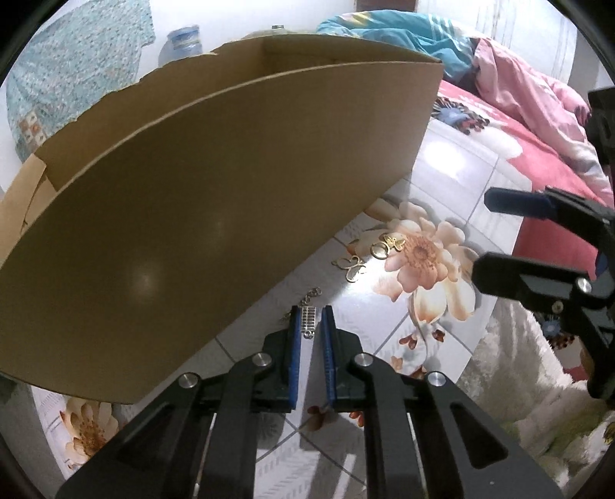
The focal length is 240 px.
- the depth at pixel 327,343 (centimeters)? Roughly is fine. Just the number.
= 9
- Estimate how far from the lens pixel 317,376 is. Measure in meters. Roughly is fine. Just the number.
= 0.11
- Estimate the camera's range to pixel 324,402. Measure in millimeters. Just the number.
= 98
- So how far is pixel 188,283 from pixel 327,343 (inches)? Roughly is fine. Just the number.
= 2
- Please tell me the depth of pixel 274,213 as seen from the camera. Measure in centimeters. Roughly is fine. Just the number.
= 9
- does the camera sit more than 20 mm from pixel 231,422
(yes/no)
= yes
